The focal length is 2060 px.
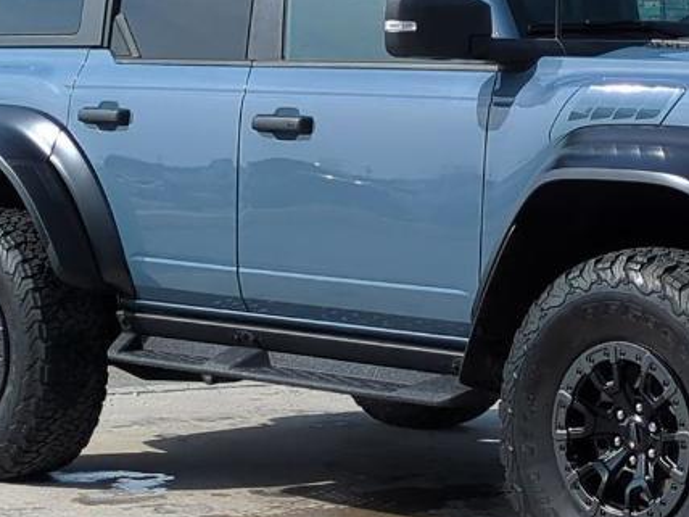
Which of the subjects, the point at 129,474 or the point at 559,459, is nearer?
the point at 559,459

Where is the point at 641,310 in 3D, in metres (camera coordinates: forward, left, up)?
(5.51, -0.80, -0.14)

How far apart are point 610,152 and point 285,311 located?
1632 millimetres

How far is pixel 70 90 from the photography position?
7.54 meters

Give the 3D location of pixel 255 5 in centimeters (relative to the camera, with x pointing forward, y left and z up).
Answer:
(707, 30, 86)

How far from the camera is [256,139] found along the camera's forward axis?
6.79m

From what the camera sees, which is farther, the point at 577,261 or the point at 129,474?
the point at 129,474

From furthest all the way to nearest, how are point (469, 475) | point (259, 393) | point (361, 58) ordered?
point (259, 393), point (469, 475), point (361, 58)

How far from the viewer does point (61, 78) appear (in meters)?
7.61

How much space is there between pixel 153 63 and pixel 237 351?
109cm

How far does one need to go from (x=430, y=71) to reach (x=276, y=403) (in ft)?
12.5

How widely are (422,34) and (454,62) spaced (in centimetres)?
32

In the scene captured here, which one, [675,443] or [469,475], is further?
[469,475]

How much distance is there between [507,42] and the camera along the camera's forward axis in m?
6.07

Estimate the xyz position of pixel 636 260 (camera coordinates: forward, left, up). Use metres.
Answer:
(5.61, -0.80, 0.00)

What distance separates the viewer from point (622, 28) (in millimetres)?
6458

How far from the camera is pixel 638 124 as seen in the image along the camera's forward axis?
5.60 metres

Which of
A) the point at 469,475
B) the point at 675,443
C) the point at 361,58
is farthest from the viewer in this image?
the point at 469,475

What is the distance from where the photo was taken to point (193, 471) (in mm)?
8055

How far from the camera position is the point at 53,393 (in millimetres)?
7464

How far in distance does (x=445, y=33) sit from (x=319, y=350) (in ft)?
4.27

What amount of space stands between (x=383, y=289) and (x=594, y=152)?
3.48 feet

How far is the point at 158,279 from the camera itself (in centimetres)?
724
